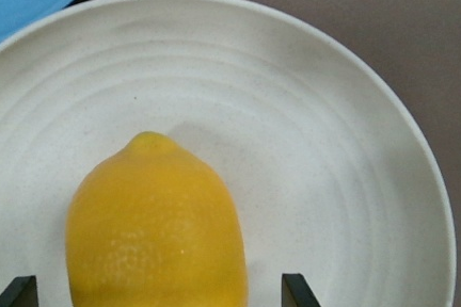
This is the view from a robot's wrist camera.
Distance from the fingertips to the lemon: 42 mm.
